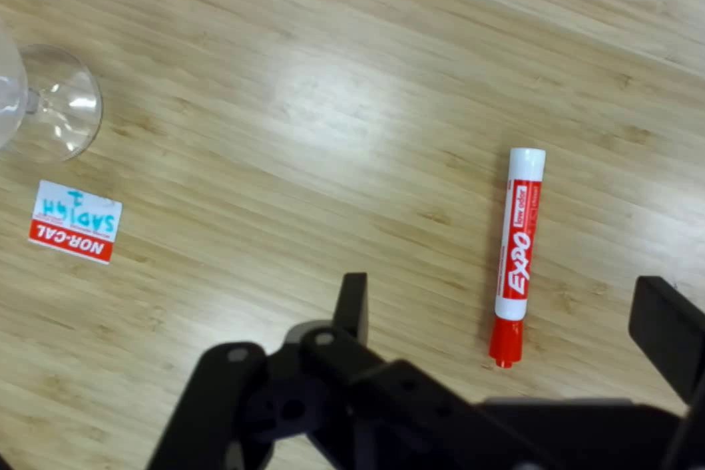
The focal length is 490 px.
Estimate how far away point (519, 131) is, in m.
0.272
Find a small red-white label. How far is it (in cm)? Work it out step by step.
Pixel: (75, 220)
Opposite edges: (33, 209), (115, 234)
Size in the image = sqrt((115 - 33)^2 + (234 - 209)^2) = 86 px
Actual size ≈ 5.1 cm
Distance from the camera = focal length * actual size / size in the image = 490 * 5.1 / 86 = 29.1 cm
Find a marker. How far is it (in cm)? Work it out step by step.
Pixel: (518, 249)
Opposite edges: (505, 368), (528, 148)
Size in the image = sqrt((528 - 505)^2 + (368 - 148)^2) = 221 px
Actual size ≈ 12.2 cm
Distance from the camera = focal length * actual size / size in the image = 490 * 12.2 / 221 = 27.0 cm
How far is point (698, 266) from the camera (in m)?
0.276
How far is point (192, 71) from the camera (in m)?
0.274
